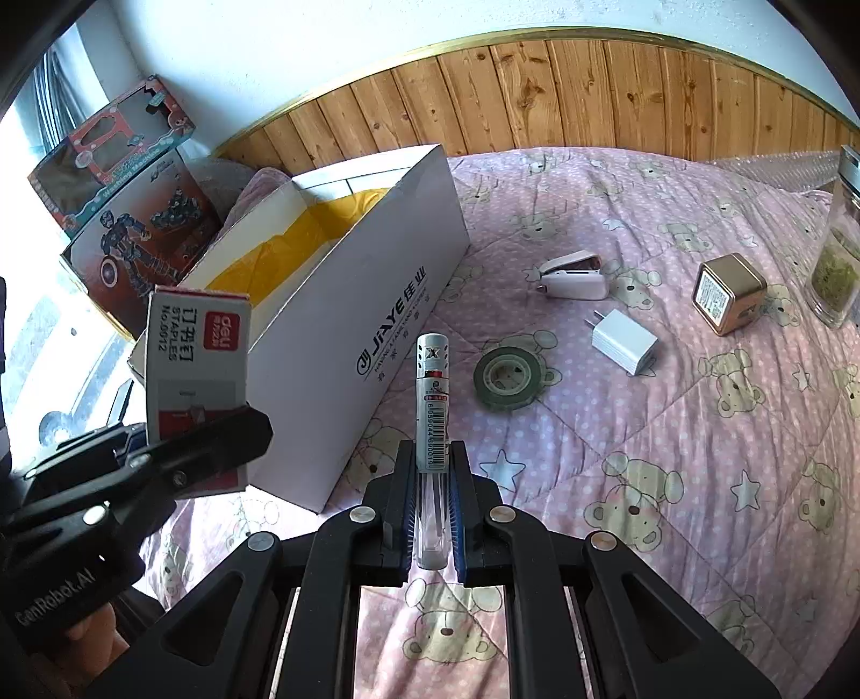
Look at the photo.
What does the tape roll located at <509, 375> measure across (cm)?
Roughly 4.9 centimetres.
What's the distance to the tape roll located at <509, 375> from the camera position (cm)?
The depth is 22.8 centimetres.
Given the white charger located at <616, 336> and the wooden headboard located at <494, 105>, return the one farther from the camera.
Farther: the wooden headboard
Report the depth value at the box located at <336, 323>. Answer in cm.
About 19.3 centimetres.
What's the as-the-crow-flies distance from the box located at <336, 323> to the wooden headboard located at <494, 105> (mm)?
About 502 millimetres apart.
